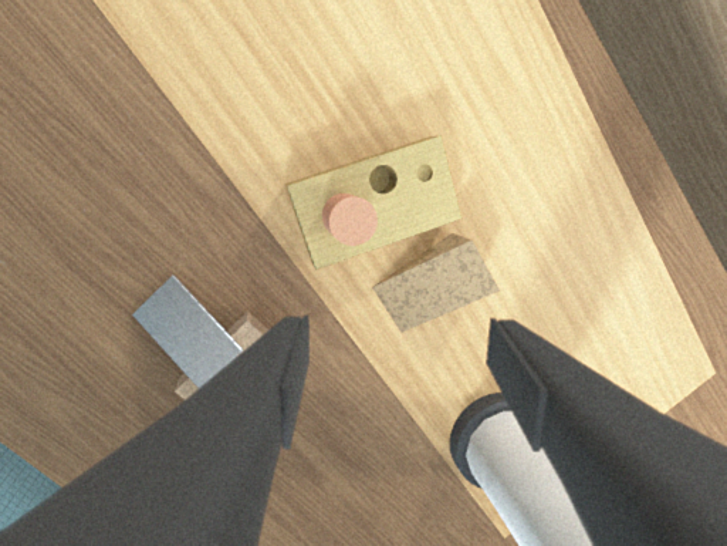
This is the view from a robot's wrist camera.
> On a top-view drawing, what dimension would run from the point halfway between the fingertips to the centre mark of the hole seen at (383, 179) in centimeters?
6.6 centimetres
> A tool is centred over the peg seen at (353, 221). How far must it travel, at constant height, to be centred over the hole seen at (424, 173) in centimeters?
6.8 centimetres
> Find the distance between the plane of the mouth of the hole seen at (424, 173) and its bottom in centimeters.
0.6 centimetres
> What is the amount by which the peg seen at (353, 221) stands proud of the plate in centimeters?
3.7 centimetres
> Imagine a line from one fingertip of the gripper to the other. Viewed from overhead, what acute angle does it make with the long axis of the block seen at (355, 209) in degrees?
18 degrees
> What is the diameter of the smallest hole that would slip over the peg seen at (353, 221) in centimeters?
3.2 centimetres
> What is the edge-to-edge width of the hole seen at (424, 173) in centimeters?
1.3 centimetres
